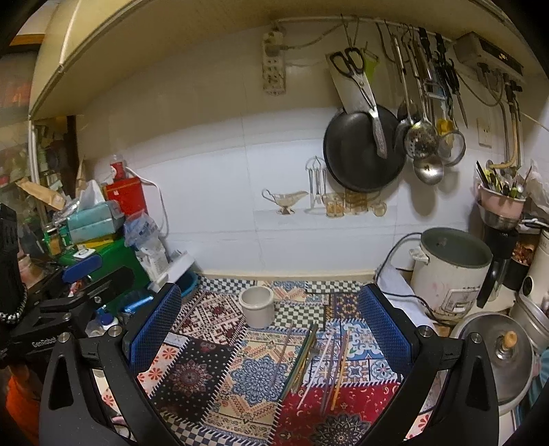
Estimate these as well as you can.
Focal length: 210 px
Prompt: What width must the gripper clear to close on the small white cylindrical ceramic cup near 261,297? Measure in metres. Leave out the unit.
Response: 0.081

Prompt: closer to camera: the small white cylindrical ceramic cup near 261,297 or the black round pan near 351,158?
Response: black round pan

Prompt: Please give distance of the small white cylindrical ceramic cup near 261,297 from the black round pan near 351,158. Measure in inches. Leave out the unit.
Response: 16.7

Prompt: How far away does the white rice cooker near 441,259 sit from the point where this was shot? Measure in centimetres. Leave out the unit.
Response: 37.2

